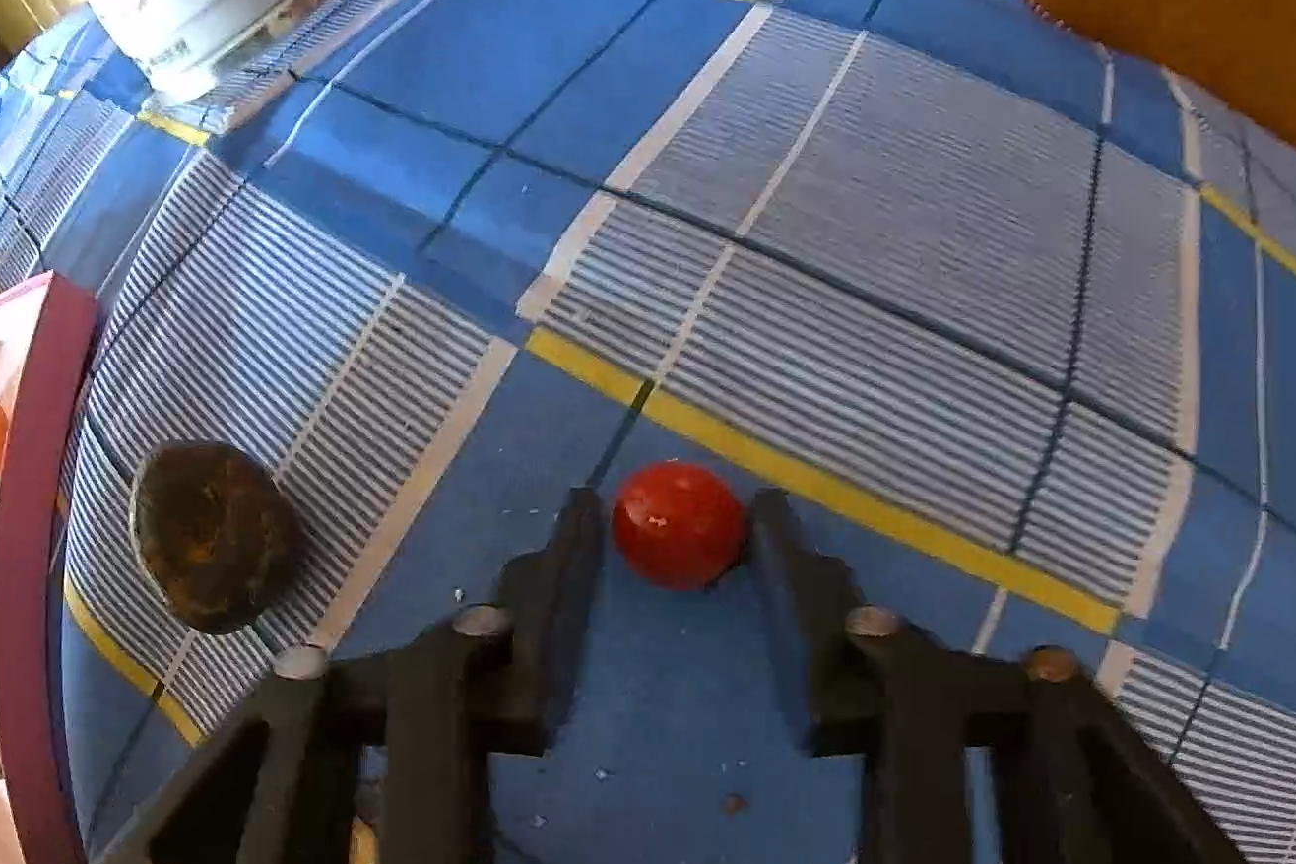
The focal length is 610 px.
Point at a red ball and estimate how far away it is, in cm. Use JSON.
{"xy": [679, 524], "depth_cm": 10.8}
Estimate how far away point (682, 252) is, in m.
0.156
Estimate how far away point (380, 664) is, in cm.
7.0
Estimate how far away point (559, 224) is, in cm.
16.3
